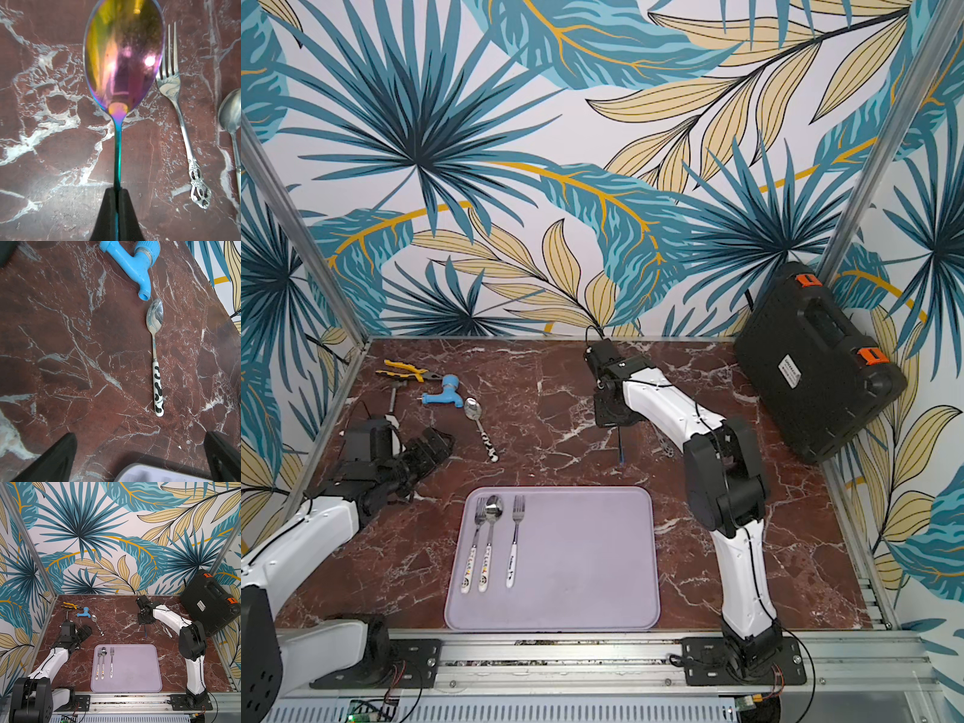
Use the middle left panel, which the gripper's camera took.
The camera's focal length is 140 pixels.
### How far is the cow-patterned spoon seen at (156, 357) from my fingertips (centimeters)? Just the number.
14.9

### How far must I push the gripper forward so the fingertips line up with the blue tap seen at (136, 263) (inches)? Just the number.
7.1

